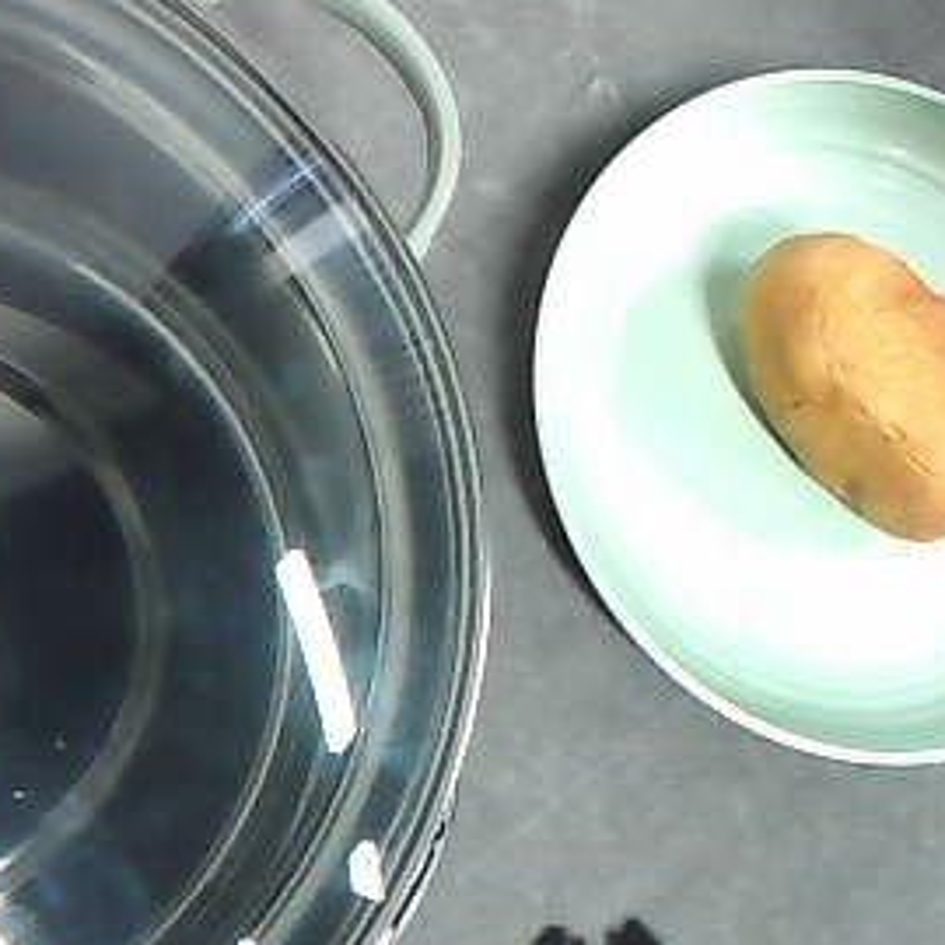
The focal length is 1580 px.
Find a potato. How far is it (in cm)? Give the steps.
Pixel: (887, 386)
Opposite edges: (806, 467), (942, 297)
Span in pixels = √((942 − 806)² + (467 − 297)²) = 218 px
Physical span ≈ 6.0 cm
Distance from the camera = focal length × physical span ÷ span in pixels = 1580 × 6.0 ÷ 218 = 43.5 cm
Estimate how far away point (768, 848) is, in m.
0.450
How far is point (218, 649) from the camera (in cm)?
37.4
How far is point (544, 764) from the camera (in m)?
0.434
